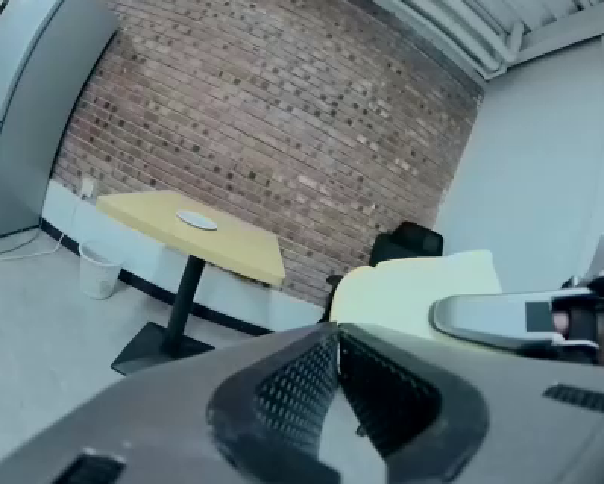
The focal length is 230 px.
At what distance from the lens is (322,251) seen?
5.144ft

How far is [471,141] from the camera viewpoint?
1.46 metres

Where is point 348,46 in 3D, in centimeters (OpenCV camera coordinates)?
(28.2, -135.7, 122.3)

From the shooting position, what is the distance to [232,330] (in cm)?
157.8

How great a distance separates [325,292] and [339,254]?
0.30m

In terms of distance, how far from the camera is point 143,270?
142.6 cm

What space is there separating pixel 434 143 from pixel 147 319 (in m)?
2.30

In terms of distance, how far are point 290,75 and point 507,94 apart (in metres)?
1.75

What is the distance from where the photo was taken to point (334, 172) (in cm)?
143.9

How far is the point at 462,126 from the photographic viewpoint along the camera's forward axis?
4.761ft

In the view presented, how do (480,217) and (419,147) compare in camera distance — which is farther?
(419,147)

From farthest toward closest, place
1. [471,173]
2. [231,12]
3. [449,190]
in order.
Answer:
[449,190], [471,173], [231,12]

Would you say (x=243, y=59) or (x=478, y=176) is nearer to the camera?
(x=243, y=59)

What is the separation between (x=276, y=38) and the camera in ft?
3.85

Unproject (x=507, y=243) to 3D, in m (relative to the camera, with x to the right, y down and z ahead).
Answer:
(1.201, 0.051, 1.040)

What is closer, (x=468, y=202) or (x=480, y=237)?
(x=480, y=237)

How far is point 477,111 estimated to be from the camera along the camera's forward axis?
143.2cm

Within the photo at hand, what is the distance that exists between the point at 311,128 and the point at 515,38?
177.3 cm

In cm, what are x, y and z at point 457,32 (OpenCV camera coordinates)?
(107.1, -148.0, 98.0)

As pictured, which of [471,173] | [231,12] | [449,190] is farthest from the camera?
[449,190]

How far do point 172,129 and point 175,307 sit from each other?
104.5cm

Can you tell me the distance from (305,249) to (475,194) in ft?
4.21

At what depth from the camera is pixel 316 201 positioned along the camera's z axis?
1.48 metres
